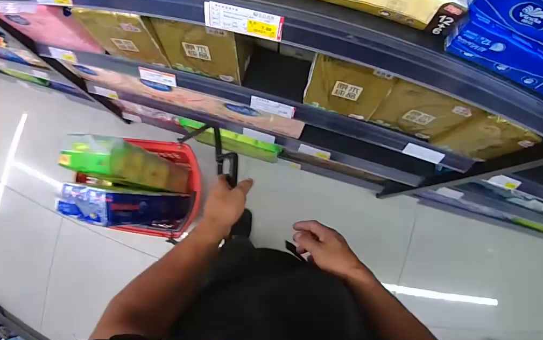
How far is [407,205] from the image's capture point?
53.55 inches

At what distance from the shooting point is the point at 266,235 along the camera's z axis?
219.1cm

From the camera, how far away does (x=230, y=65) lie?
60.0 centimetres

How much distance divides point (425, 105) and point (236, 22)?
0.348 metres

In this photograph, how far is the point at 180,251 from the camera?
1.434 ft

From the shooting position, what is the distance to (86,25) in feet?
1.709

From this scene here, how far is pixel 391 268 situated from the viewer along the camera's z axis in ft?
5.784

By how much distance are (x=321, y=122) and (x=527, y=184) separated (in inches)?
21.41

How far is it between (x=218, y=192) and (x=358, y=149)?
0.546 metres

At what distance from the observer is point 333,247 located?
527 mm

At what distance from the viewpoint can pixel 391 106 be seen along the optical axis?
1.879 ft

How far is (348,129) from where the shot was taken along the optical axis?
69.1 centimetres

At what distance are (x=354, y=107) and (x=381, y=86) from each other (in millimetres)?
93

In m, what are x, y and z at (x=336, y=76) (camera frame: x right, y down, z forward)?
(0.107, -0.152, 0.526)

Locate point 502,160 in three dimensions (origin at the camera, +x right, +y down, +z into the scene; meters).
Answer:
(0.496, -0.013, 0.589)

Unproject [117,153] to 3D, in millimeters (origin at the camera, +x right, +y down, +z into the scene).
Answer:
(-402, -38, 806)

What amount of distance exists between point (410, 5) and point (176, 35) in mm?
390
